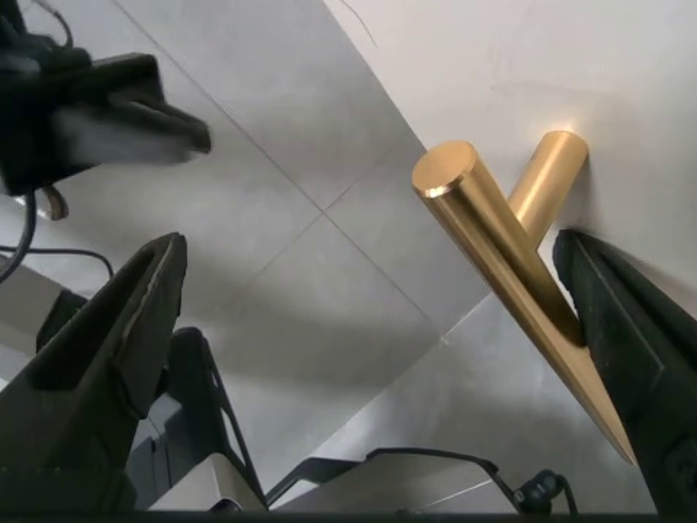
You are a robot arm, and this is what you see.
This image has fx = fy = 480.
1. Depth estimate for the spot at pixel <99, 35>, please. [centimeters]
45.2
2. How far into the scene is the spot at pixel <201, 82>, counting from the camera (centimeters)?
50.3
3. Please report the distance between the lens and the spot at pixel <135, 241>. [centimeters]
58.9
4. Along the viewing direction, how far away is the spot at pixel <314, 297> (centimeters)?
74.2
